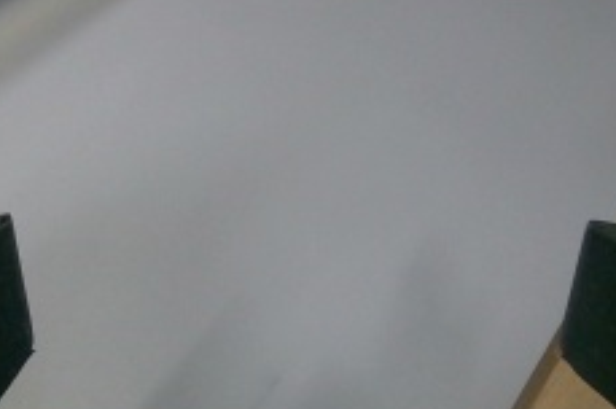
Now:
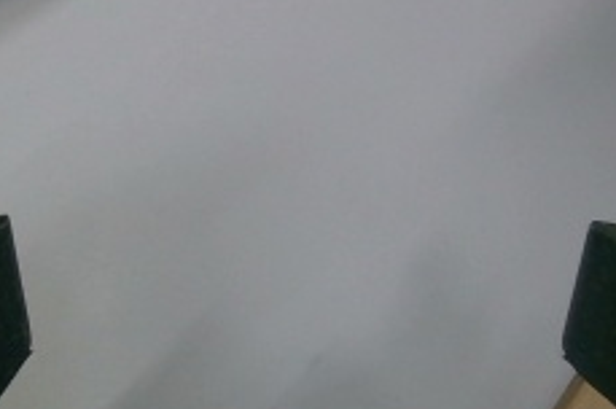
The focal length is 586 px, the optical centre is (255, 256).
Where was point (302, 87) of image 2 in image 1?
[256, 109]
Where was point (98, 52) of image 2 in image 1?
[54, 87]
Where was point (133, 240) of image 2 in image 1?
[93, 272]
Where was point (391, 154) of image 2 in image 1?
[345, 170]
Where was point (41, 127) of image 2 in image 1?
[0, 165]
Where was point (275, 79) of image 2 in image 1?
[229, 103]
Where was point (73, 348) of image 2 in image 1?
[37, 384]
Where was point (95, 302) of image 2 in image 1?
[57, 336]
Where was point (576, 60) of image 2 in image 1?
[523, 66]
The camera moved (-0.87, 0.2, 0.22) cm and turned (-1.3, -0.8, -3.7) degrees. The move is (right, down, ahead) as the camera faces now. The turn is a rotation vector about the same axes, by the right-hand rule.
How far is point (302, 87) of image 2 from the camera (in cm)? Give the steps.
In image 1: (256, 109)
Lens distortion: small
Without the rotation = (256, 109) rotated by (1.3, 0.8, 3.7) degrees = (274, 95)
Disparity in x = 274 - 302 = -28 px
Pixels from centre = 274 - 255 = 19 px
Depth = (focal length * move right - pixels from centre * move ahead) / disparity = (586 * (-0.87) - 19 * 0.22) / (-28) = (-509.82 - 4.18) / (-28) = -514 / (-28) = 18.4 cm
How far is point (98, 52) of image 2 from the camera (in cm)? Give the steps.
In image 1: (54, 87)
Lens distortion: small
Without the rotation = (54, 87) rotated by (1.3, 0.8, 3.7) degrees = (73, 61)
Disparity in x = 73 - 98 = -25 px
Pixels from centre = 73 - 255 = -182 px
Depth = (focal length * move right - pixels from centre * move ahead) / disparity = (586 * (-0.87) - (-182) * 0.22) / (-25) = (-509.82 - (-40.04)) / (-25) = -469.78 / (-25) = 18.8 cm
